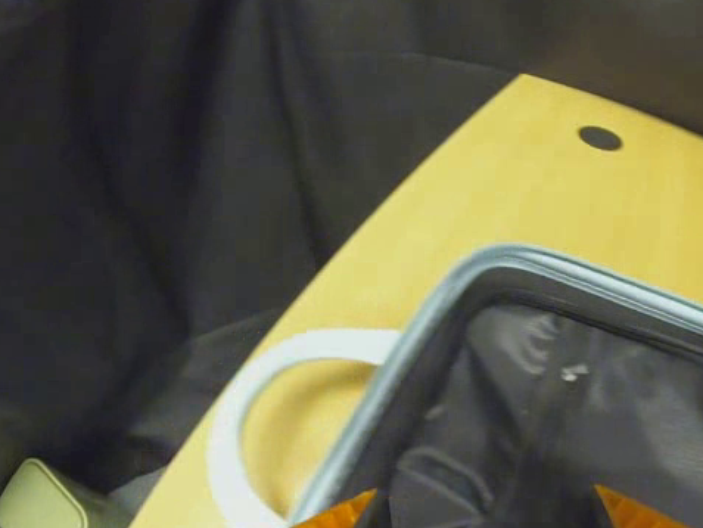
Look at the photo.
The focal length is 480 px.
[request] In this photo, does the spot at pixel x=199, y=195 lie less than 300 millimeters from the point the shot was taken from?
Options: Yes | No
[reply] No
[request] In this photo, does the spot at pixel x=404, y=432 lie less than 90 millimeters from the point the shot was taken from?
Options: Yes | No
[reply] No
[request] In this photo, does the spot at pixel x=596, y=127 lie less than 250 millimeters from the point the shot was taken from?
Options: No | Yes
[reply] No
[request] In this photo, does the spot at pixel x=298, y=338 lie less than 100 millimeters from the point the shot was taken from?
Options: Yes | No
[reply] No
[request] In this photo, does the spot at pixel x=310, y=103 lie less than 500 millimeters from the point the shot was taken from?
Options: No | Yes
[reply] No
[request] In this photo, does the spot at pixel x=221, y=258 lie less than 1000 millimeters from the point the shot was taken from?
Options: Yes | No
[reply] Yes
